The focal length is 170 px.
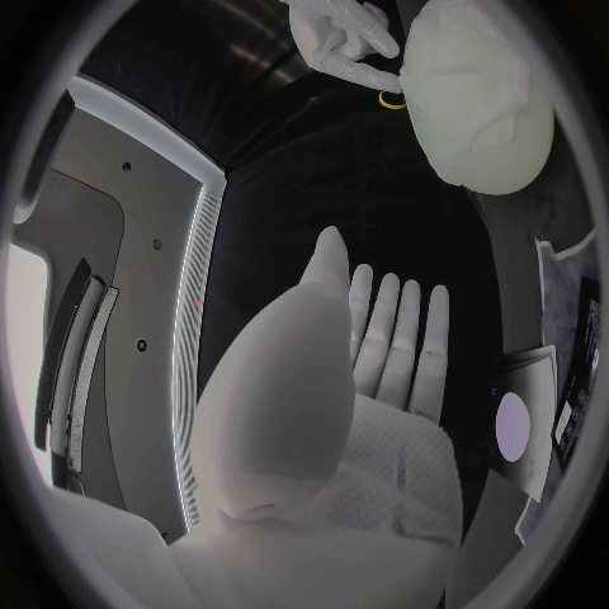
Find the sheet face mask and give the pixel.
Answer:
(487, 95)

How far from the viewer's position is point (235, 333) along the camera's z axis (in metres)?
1.021
